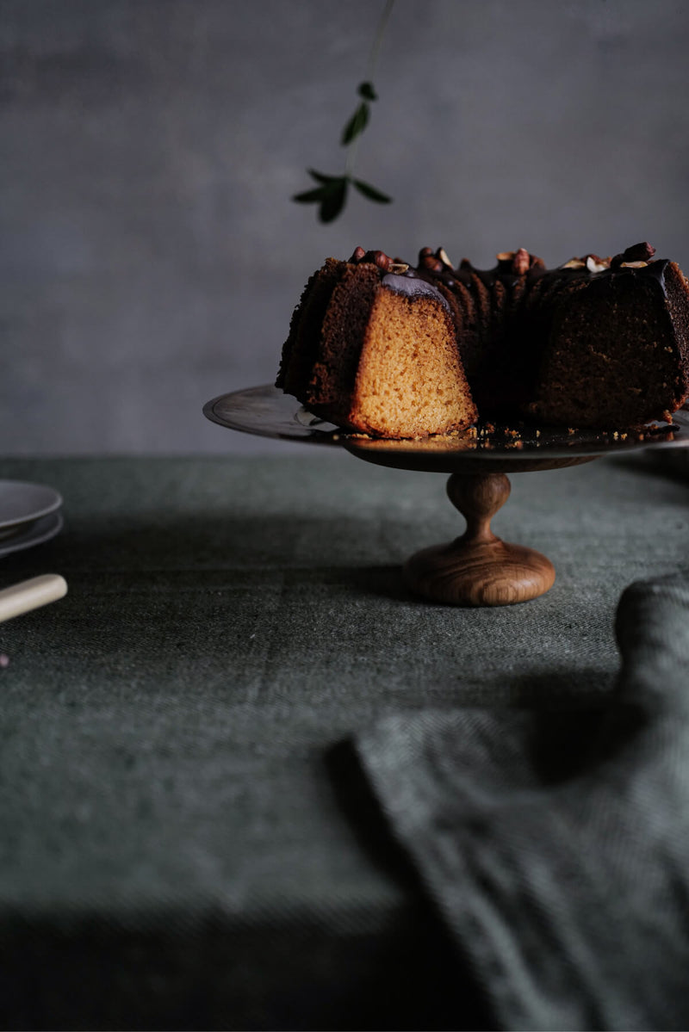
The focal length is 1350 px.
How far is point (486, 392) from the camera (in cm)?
83.7
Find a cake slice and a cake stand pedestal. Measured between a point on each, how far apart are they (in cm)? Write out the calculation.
Cake slice: pixel (376, 351), depth ≈ 76.7 cm
Cake stand pedestal: pixel (478, 506), depth ≈ 79.4 cm
Difference across the image ≈ 10.7 cm
Depth difference = 79.4 - 76.7 = 2.7 cm
Distance = √(difference across the image² + depth difference²) = √(10.7² + 2.7²) = 11.0 cm
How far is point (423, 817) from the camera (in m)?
0.553
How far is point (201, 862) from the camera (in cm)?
54.3
